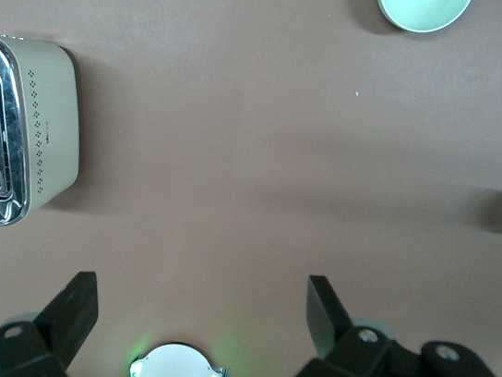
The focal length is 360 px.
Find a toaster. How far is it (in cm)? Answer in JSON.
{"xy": [10, 86], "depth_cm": 43.3}
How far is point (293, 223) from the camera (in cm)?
64.7
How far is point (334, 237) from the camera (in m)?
0.651
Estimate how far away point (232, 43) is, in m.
0.579
